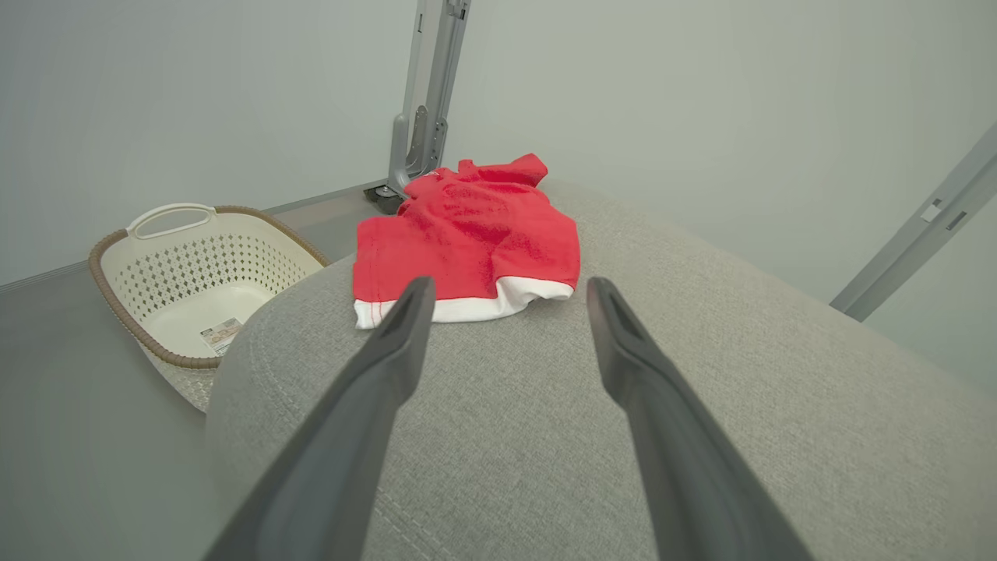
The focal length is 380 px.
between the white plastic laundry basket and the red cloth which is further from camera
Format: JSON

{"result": "white plastic laundry basket"}

